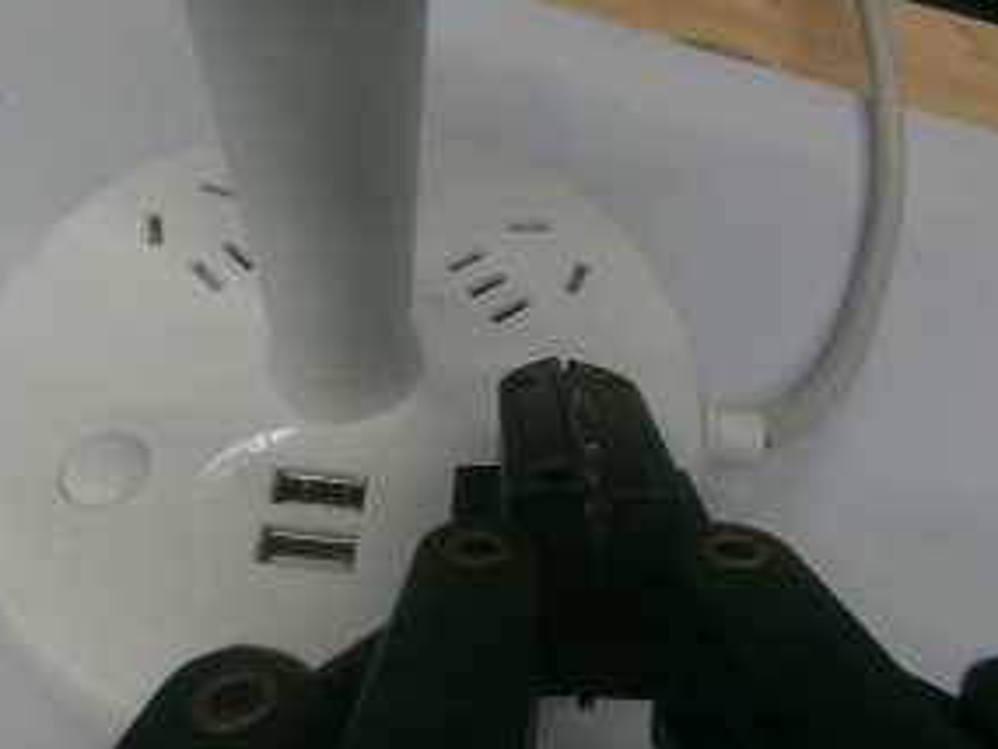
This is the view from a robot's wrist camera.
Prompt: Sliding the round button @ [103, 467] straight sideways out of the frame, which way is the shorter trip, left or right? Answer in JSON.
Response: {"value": "left"}

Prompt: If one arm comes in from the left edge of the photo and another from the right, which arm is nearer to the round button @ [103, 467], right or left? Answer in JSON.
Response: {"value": "left"}

